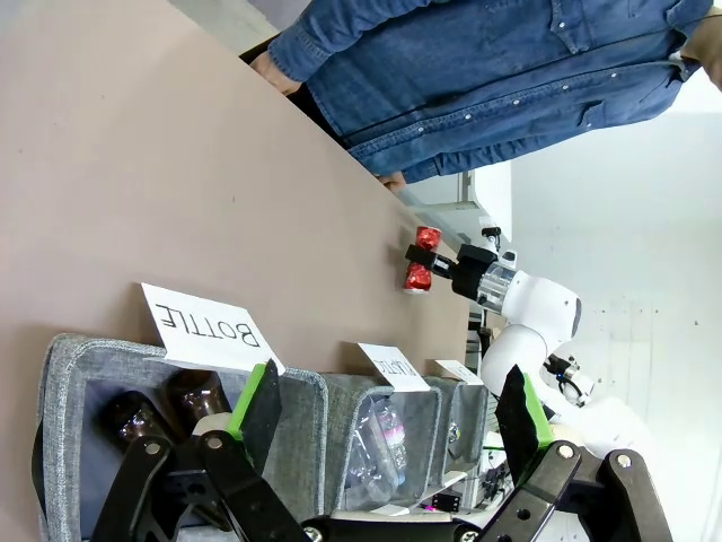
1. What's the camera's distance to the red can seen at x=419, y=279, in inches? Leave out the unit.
29.8
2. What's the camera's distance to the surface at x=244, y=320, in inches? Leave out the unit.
16.2
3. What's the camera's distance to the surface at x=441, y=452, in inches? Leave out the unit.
29.3
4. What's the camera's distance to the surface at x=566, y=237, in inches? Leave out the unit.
143.9
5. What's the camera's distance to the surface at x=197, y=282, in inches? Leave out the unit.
16.2
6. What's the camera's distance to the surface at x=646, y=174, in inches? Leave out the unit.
103.7
